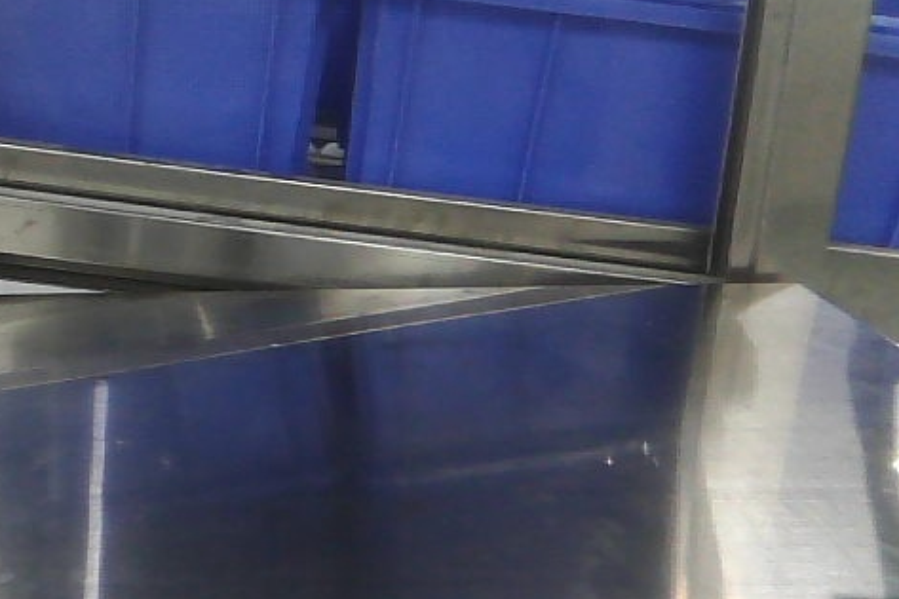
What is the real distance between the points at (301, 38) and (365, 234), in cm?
15.4
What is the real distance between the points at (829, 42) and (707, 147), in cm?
11.7
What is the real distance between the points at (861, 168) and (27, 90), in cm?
63.6
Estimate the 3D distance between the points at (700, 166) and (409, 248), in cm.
23.0
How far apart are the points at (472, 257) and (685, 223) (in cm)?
17.3
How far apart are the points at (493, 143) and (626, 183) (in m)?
0.107
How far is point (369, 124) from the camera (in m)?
0.711
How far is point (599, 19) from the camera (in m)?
0.660
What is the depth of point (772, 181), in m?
0.629
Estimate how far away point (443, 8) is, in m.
0.665
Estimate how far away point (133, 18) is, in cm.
69.2
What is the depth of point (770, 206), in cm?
63.4
